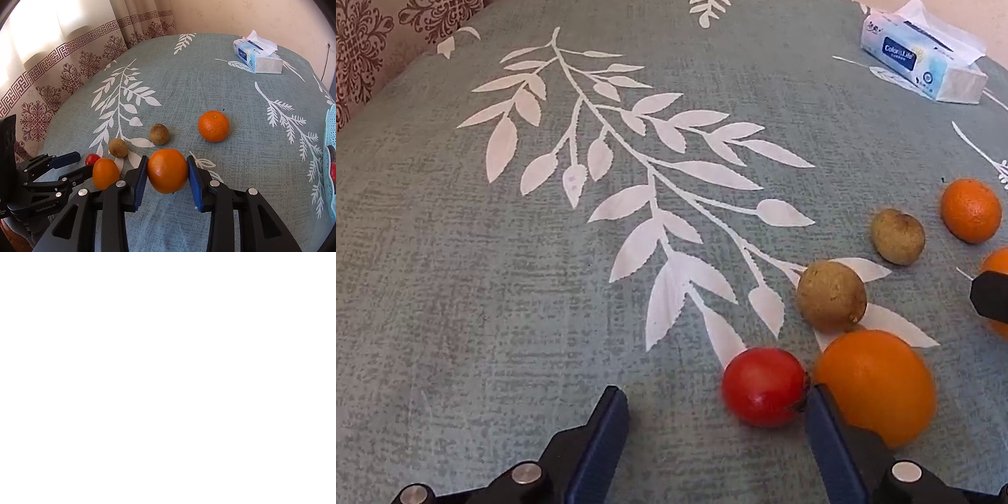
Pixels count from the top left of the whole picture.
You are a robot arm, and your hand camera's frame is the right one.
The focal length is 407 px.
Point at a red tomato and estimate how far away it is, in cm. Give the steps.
Location: (764, 388)
Endpoints: (749, 426), (775, 347)
Size in the image = √((775 - 749)² + (426 - 347)²) = 83 px
Physical size ≈ 2.6 cm
Depth = focal length · physical size / size in the image = 407 · 2.6 / 83 = 12.7 cm
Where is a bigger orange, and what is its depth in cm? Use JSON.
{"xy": [876, 385], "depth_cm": 11.5}
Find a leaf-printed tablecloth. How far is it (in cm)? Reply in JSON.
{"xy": [523, 316], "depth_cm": 13.9}
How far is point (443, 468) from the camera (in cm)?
9.7
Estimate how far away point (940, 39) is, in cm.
32.4
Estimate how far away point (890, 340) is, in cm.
12.4
